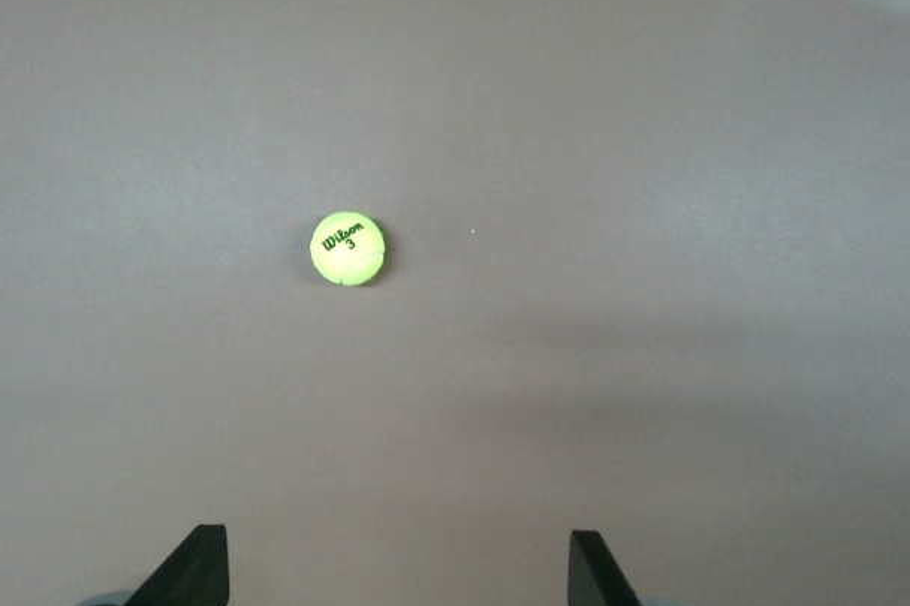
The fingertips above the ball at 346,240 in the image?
no
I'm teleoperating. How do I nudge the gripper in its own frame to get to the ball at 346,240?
71 millimetres to the left; 123 millimetres up; 373 millimetres forward
